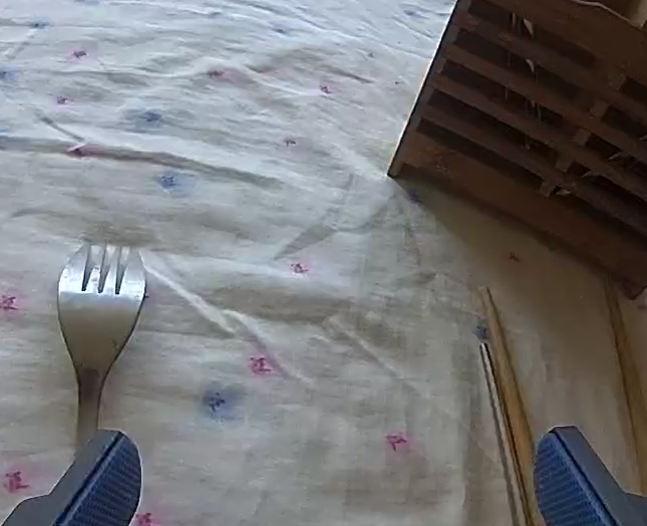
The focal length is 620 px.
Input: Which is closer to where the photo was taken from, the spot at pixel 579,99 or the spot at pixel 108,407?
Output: the spot at pixel 108,407
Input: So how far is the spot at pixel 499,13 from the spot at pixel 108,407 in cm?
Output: 19.7 cm
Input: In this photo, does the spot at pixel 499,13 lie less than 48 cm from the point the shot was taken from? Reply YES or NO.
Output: YES
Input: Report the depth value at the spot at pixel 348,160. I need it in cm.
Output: 28.0 cm
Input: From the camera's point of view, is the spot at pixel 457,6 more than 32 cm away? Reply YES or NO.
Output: NO
